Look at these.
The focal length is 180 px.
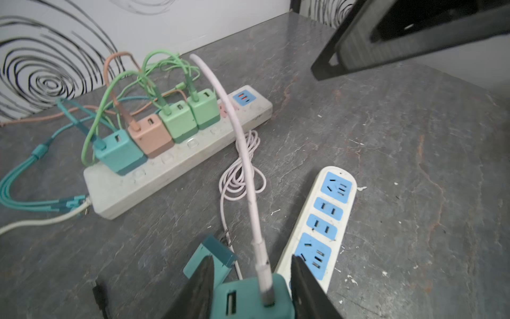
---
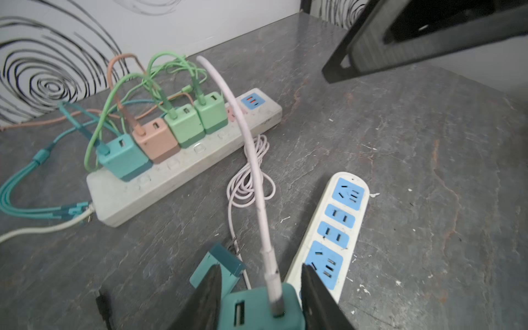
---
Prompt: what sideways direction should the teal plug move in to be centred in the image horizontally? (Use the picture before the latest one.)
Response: Right

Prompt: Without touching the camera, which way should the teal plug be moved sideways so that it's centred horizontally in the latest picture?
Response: Right

